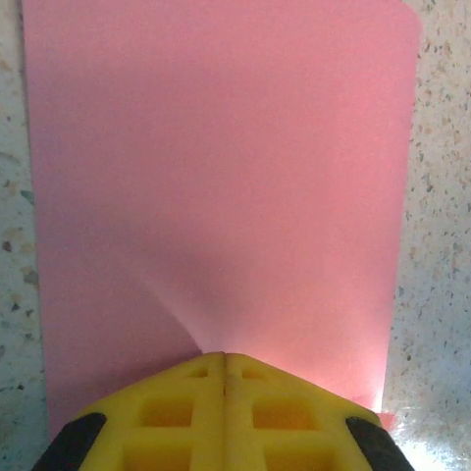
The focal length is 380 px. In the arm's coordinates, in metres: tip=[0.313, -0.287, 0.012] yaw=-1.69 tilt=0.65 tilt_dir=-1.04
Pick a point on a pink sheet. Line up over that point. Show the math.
Pink sheet: pixel (220, 142)
Going straight down, the gripper lands at: (219, 372)
Gap right in the picture ≈ -0.001 m
Gap up in the picture ≈ 0.055 m
Picture right, in the arm's axes = (cos(yaw), sin(yaw)) = (cos(-1.69), sin(-1.69)) = (-0.119, -0.993)
Picture up, in the arm's axes = (-sin(yaw), cos(yaw)) = (0.993, -0.119)
Move = gap right * picture right + gap up * picture up = -0.001 * (-0.119, -0.993) + 0.055 * (0.993, -0.119) = (0.055, -0.006) m
Target = tip + move = (0.313, -0.287) + (0.055, -0.006) = (0.368, -0.293) m
Length of the move = sqrt(0.055^2 + (-0.006)^2) = 0.055 m
Already lined up (within 0.02 m)? 0.055 >= 0.02, so no
